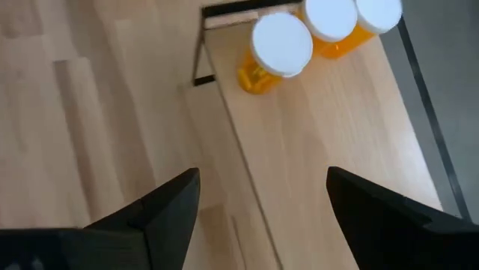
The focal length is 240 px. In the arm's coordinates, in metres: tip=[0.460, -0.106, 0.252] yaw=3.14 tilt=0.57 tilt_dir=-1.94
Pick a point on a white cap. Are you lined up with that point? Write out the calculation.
White cap: at (281, 41)
Spot straight below the gripper: (213, 176)
Offset right in the picture ≈ 0.023 m
Offset up in the picture ≈ 0.089 m
Picture right, in the arm's axes = (cos(yaw), sin(yaw)) = (cos(3.14), sin(3.14)) = (-1.000, 0.002)
Picture up, in the arm's axes = (-sin(yaw), cos(yaw)) = (-0.002, -1.000)
Move = offset right × picture right + offset up × picture up = 0.023 × (-1.000, 0.002) + 0.089 × (-0.002, -1.000) = (-0.023, -0.089) m
Target = tip + move = (0.460, -0.106) + (-0.023, -0.089) = (0.437, -0.195) m
Distance to move = √((-0.023)² + (-0.089)²) = 0.092 m
Lined up (within 0.02 m)? 0.092 ≥ 0.02, so no
